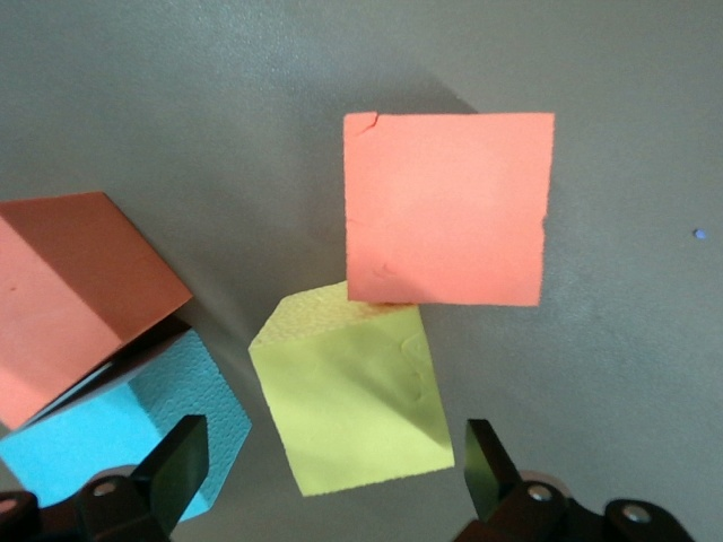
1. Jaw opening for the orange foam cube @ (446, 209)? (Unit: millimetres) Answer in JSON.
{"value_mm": 61}
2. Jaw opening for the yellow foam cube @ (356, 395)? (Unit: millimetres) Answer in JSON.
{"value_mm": 59}
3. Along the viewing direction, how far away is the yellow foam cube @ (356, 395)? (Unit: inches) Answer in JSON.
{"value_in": 6.0}
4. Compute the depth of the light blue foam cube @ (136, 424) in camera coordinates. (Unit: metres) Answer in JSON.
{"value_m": 0.158}
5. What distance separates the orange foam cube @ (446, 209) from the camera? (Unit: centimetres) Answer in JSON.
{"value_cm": 13.4}
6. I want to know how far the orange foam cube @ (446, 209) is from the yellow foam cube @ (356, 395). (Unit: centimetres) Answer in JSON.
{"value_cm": 7.0}
